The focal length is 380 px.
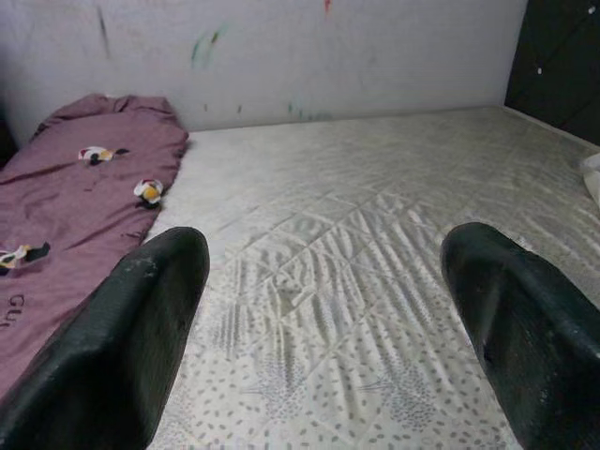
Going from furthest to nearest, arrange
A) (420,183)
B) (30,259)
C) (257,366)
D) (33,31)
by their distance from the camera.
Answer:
(33,31) → (420,183) → (30,259) → (257,366)

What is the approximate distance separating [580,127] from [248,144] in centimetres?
102.7

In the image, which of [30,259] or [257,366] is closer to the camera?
[257,366]

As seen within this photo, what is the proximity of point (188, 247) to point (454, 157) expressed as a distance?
3.706 ft

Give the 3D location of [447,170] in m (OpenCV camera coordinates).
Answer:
(0.388, -0.144, 1.029)

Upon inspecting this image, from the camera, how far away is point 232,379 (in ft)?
1.667

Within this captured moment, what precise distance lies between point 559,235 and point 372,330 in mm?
467

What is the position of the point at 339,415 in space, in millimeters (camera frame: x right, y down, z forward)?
(43, 230, 455)

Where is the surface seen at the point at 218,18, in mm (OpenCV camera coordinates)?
(-275, -667, 1237)

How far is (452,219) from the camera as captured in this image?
0.816m

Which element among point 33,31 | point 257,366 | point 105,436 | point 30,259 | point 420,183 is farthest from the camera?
point 33,31

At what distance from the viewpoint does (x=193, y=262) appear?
93 millimetres

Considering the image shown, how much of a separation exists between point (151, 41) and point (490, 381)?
1.425 metres

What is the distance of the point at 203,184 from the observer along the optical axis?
39.99 inches

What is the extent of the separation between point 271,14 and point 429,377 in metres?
1.198

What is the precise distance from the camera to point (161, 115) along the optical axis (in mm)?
1259

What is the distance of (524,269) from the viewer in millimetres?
72

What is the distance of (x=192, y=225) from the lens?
0.845 metres

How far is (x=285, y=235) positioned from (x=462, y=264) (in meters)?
0.701

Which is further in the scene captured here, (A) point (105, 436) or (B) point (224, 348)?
(B) point (224, 348)

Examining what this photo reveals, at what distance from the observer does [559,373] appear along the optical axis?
0.199ft

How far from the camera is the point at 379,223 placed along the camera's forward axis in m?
0.815

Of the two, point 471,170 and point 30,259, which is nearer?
point 30,259
